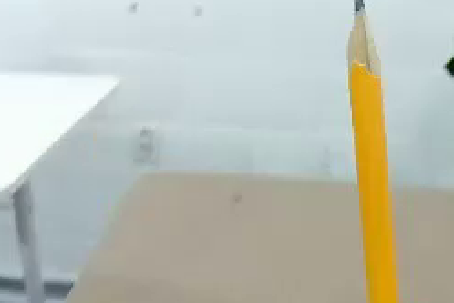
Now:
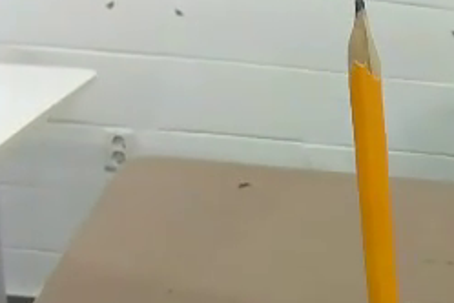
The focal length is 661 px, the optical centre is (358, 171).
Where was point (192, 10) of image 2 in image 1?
[210, 9]
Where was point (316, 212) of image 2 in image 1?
[296, 221]
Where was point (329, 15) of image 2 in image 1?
[338, 9]
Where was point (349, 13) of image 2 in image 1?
[357, 10]
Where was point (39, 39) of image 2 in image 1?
[67, 43]
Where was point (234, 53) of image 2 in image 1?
[250, 51]
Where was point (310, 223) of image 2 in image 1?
[289, 232]
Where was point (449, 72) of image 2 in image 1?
hidden
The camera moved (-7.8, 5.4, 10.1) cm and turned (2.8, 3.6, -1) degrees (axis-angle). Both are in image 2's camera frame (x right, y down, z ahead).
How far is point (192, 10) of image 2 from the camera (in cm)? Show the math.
In image 1: (210, 9)
Lens distortion: too large to triangulate
Estimated depth ~ 155.0 cm
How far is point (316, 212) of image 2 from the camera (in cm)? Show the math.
In image 1: (296, 221)
Lens distortion: small
With the camera's turn undone = (296, 221) rotated by (-2.8, -3.6, 1) degrees = (252, 253)
Parallax in x = 252 - 316 = -64 px
Pixels from centre = 252 - 358 = -106 px
Depth = (focal length * move right - pixels from centre * move ahead) / parallax = (661 * (-7.8) - (-106) * 10.1) / (-64) = (-5155.8 - (-1070.6)) / (-64) = -4085.2 / (-64) = 63.8 cm
